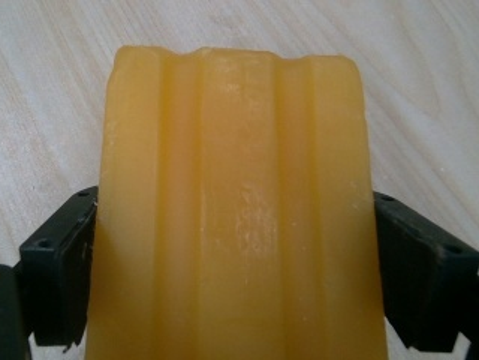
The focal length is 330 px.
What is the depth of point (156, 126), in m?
0.082
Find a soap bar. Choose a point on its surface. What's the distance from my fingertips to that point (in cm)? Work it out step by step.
Where the fingertips would meet: pixel (222, 198), depth ≈ 11.2 cm
Soap bar: pixel (235, 266), depth ≈ 7.5 cm
Ahead = object depth - fingertip depth = 7.5 - 11.2 = -3.7 cm
Right of the fingertips ≈ 0.0 cm
Down from the fingertips ≈ 1.3 cm
Total distance = √(ahead² + right² + down²) = √((-3.7)² + 0.0² + 1.3²) = 3.9 cm
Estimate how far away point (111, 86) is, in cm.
8.4
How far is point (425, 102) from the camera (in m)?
0.127
